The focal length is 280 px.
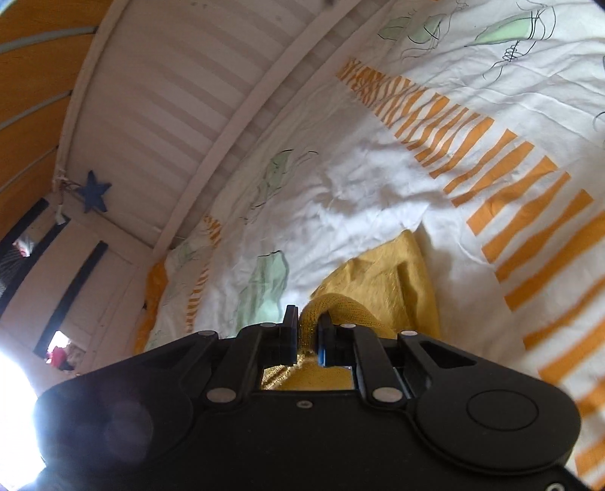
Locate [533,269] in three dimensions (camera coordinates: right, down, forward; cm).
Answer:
(14.7, 1.5, 13.9)

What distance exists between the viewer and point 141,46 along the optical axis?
77.0cm

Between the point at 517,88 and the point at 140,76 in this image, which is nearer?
the point at 517,88

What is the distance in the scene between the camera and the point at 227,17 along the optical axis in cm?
74.3

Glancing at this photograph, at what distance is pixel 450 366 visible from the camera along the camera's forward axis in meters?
0.070

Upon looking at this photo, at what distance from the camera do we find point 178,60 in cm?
83.5

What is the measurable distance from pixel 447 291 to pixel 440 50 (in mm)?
429

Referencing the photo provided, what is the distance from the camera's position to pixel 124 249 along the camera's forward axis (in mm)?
1277

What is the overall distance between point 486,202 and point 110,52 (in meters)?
1.370

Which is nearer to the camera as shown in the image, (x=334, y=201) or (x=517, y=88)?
(x=517, y=88)

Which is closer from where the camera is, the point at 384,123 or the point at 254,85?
the point at 384,123

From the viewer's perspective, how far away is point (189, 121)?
3.295ft

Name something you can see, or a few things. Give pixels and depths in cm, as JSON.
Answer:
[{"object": "bedcover", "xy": [378, 181], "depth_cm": 35.9}, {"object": "blue star", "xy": [93, 195], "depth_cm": 113.4}]

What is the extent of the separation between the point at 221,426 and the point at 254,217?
2.550ft

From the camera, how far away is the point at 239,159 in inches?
44.15

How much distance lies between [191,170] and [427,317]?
1194 millimetres

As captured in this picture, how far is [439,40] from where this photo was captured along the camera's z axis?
1.228 ft

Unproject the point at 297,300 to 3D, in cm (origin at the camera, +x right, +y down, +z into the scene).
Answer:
(-1.2, 7.0, 36.7)
